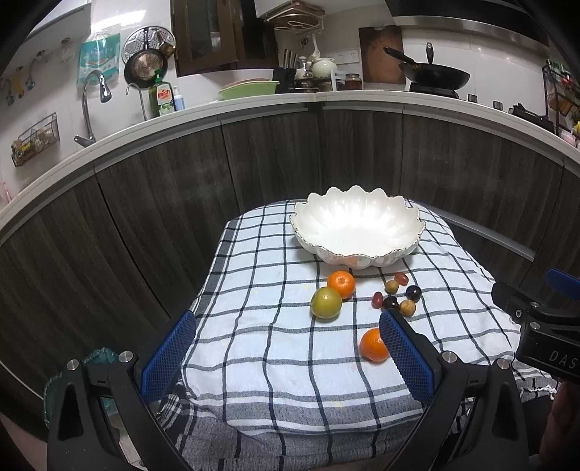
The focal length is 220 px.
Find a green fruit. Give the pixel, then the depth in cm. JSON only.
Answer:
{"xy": [325, 303], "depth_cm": 30.3}

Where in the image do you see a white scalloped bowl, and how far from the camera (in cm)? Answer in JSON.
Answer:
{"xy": [357, 232], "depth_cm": 49.8}

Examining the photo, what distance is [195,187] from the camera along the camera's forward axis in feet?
2.04

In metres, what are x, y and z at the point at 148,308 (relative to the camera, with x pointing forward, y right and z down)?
(0.633, -0.473, 0.213)

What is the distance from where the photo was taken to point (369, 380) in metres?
0.23

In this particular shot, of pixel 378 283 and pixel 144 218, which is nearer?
pixel 378 283

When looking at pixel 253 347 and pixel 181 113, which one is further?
pixel 181 113

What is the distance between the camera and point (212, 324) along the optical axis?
0.33 m

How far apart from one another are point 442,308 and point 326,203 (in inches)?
14.49

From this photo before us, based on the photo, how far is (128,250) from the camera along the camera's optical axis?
53.2cm

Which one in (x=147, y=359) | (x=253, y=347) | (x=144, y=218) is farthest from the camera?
(x=144, y=218)

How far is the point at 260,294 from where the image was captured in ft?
1.25

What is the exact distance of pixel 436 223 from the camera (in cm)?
48.8

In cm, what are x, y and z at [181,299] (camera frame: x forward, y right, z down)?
(72.1, -38.1, 19.2)

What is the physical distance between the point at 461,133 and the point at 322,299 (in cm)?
64.9

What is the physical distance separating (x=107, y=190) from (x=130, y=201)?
0.08m

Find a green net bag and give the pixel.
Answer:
(56,394)

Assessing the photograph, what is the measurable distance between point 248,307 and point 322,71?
132.9cm

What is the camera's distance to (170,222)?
1.984 feet

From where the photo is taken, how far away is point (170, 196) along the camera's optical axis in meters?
0.57
